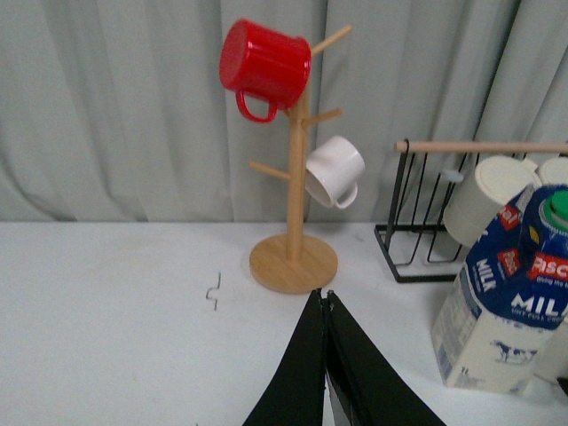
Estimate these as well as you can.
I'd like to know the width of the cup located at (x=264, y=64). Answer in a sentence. It measures about 91 millimetres.
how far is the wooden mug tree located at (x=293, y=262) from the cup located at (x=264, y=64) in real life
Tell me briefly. ~269 millimetres
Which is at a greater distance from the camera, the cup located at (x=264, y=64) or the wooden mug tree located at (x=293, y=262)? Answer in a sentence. That would be the wooden mug tree.
